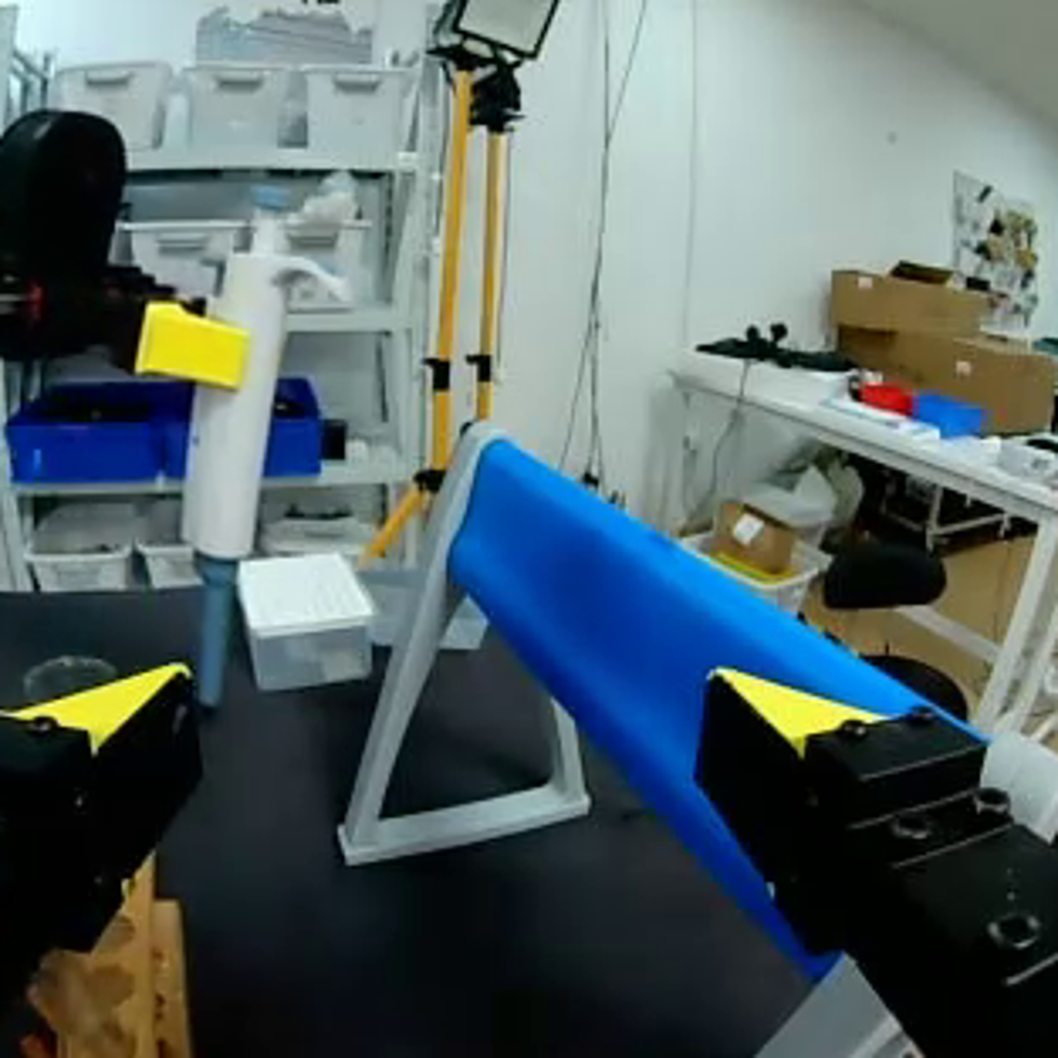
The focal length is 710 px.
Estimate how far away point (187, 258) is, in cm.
158.8
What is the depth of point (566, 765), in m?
0.413
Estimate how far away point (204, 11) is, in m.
1.959
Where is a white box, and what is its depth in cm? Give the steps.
Position in the image: (309, 610)
Opposite edges: (248, 627), (369, 614)
Apparent size = √((369 − 248)² + (627 − 614)²) = 122 px
True size ≈ 10.0 cm
Distance from the camera = focal length × true size / apparent size = 710 × 10.0 / 122 = 58.2 cm
